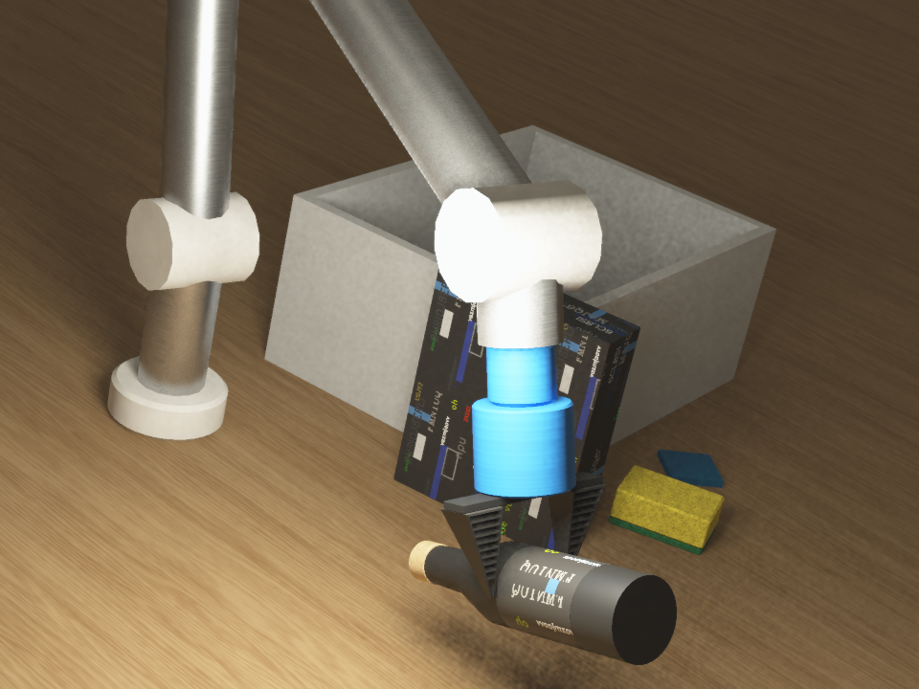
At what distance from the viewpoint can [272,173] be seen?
7.839 ft

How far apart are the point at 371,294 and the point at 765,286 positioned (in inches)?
26.62

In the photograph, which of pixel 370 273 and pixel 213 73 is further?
pixel 370 273

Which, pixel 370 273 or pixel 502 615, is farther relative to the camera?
pixel 370 273

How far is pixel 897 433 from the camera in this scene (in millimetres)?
2092

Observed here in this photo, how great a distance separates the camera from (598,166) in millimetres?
2148

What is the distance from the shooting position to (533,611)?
1393mm

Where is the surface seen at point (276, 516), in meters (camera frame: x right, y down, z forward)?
(-0.151, 0.142, 1.702)

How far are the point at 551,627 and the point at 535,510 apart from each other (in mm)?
343

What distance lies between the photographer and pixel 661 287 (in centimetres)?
188.6

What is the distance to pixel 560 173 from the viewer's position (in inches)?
85.73

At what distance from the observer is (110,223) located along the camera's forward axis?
216.9 cm

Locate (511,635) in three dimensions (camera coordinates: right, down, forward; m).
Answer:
(0.041, 0.228, 1.611)

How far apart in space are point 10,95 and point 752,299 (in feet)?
3.081

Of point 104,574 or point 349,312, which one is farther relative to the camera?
point 349,312

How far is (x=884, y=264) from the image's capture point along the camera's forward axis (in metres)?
2.524

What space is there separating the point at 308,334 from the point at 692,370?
388 mm

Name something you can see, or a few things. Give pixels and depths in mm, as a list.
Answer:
- bottle (562, 598): 1372 mm
